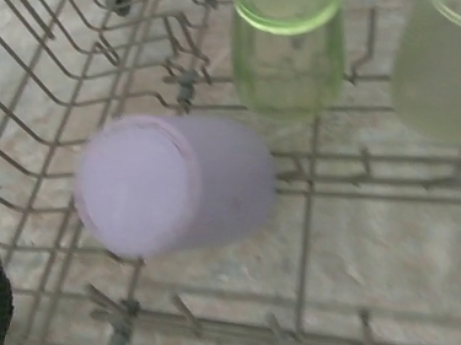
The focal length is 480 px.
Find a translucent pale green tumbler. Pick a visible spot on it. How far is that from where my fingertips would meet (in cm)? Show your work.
Where the fingertips would meet: at (241, 281), depth ≈ 9.5 cm
Translucent pale green tumbler: at (288, 28), depth ≈ 27.5 cm
Forward = object depth − fingertip depth = 27.5 − 9.5 = 18.0 cm
Right of the fingertips ≈ 3.1 cm
Down from the fingertips ≈ -7.9 cm
Distance = √(forward² + right² + down²) = √(18.0² + 3.1² + (-7.9)²) = 19.9 cm
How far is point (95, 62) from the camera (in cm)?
49.0
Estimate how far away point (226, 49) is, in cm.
43.6
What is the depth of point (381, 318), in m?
0.295
